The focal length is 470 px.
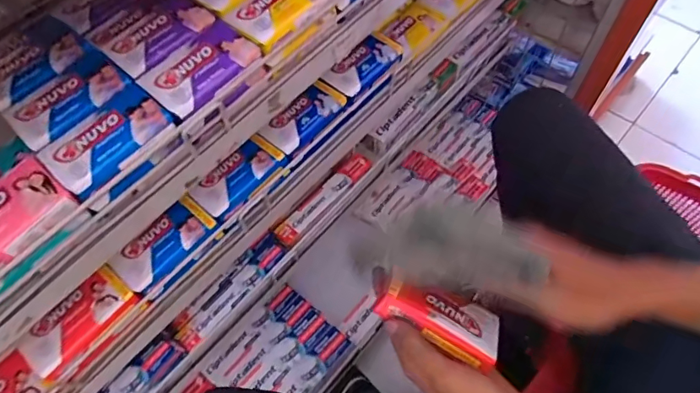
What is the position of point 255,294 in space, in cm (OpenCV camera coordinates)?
(-12.0, 12.6, 60.3)

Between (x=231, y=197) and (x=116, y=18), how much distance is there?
0.186 metres

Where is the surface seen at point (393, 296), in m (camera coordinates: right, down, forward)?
(0.033, 0.074, 0.347)

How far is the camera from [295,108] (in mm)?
508

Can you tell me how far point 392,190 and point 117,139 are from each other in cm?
66.7

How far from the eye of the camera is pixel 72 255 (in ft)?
1.121

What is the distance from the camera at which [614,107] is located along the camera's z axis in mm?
1242

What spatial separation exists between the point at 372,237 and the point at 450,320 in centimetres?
59.9

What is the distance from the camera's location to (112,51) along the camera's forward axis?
1.206 feet

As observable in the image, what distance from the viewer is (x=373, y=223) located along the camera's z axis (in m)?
0.932

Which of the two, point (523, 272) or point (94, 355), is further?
point (94, 355)

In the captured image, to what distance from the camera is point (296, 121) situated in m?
0.500

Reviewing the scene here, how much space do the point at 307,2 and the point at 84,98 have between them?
182 mm

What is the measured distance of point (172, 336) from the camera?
56.7 centimetres

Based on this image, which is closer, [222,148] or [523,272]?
[523,272]

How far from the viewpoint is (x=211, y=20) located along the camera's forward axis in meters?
0.381

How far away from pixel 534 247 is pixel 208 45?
0.281 metres

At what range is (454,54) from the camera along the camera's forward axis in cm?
74.5

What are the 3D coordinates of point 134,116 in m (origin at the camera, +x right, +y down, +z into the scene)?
(-0.149, -0.055, 0.332)

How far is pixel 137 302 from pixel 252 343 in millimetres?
431

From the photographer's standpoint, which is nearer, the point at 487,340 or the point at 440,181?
the point at 487,340

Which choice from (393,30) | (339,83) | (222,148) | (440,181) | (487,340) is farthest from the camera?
(440,181)

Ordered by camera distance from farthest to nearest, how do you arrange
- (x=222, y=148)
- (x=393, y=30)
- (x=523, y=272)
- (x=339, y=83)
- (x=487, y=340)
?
(x=393, y=30) → (x=339, y=83) → (x=222, y=148) → (x=487, y=340) → (x=523, y=272)
